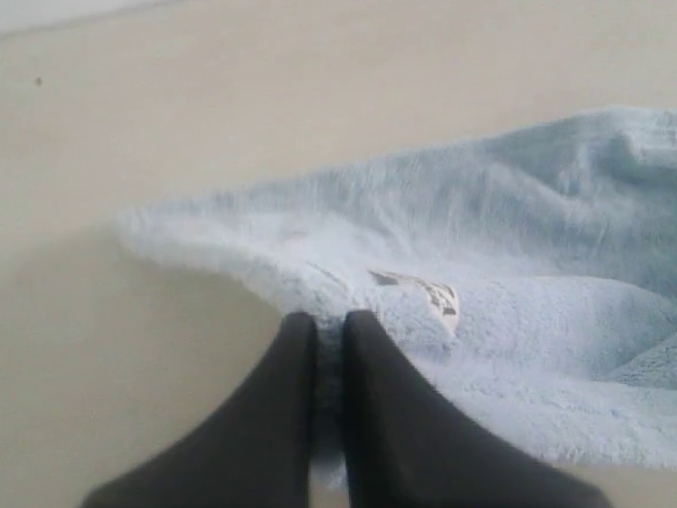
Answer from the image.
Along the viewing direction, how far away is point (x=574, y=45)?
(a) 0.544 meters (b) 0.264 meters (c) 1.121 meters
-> a
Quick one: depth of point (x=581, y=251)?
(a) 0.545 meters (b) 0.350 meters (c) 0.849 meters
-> b
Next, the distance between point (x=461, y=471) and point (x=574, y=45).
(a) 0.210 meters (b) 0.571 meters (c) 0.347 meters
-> b
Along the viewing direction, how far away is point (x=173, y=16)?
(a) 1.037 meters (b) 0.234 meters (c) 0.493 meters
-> c
